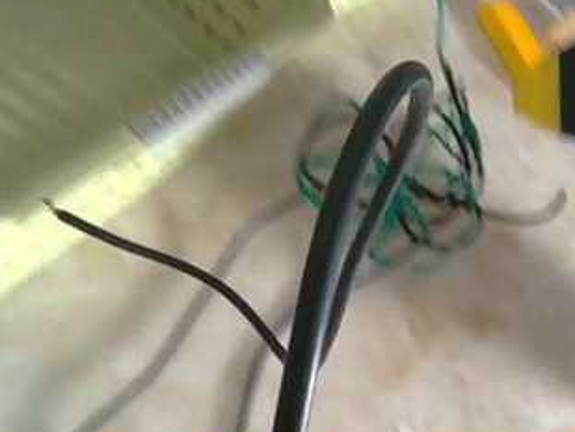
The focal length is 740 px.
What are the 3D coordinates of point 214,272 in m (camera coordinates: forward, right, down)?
(0.343, -0.034, 0.027)

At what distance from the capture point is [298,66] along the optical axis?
0.450 m

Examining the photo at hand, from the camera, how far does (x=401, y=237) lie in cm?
40.4

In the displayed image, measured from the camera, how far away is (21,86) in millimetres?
354

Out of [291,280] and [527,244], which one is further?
[527,244]

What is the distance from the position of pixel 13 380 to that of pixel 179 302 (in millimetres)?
79

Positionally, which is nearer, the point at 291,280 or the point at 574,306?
the point at 291,280

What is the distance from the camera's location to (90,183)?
24.3 centimetres

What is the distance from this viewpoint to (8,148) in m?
0.331

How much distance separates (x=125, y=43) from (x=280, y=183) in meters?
0.114

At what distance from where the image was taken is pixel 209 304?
1.092 feet

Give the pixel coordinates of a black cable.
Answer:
[328,276]

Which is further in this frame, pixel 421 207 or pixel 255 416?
pixel 421 207

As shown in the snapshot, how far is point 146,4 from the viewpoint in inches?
16.33

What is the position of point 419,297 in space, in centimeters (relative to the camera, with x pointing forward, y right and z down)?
(38.5, 6.9, 4.2)

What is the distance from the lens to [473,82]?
0.517m

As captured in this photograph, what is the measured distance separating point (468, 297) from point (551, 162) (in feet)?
0.498

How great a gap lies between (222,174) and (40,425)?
157mm
